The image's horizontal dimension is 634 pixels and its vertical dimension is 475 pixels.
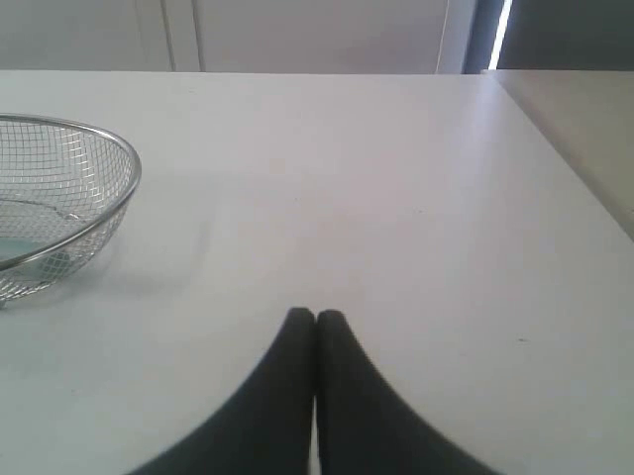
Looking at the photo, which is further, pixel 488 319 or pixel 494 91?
pixel 494 91

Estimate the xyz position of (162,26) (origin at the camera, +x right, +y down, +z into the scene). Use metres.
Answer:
(-0.273, -0.342, 0.880)

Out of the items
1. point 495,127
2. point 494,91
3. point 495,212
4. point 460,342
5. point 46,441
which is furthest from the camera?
point 494,91

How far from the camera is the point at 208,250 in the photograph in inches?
14.79

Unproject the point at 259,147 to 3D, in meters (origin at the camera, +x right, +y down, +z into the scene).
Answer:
(-0.059, -0.073, 0.510)

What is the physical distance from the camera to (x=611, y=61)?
0.840m

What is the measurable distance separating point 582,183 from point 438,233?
16.3 cm

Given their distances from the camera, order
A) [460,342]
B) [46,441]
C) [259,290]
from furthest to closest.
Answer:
[259,290]
[460,342]
[46,441]

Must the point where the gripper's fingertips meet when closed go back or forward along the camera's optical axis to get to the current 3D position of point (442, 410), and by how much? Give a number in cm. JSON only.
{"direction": "forward", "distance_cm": 14.4}

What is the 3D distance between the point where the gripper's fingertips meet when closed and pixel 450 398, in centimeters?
17.9

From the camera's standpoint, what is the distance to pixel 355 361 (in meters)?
0.089

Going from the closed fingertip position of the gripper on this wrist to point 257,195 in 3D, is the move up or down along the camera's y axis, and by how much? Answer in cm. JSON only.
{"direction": "up", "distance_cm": 5.4}

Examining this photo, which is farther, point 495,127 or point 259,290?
point 495,127

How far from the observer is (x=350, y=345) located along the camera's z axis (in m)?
0.096

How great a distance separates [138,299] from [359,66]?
28.42 inches

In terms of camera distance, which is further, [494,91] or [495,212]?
[494,91]

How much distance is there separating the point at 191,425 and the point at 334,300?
0.119m

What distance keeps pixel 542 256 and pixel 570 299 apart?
4.4 cm

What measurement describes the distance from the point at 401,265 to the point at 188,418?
17.8cm

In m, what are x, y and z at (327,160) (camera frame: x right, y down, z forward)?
(0.011, -0.057, 0.486)

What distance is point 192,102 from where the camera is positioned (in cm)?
60.7

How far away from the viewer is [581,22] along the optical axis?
83.1cm

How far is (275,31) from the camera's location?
89.2 cm

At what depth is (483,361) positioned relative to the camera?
0.948 ft

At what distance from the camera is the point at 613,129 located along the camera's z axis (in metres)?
0.545

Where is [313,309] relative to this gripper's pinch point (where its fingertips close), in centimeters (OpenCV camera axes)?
(-0.3, 2.7, 20.5)

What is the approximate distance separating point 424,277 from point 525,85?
0.421 m
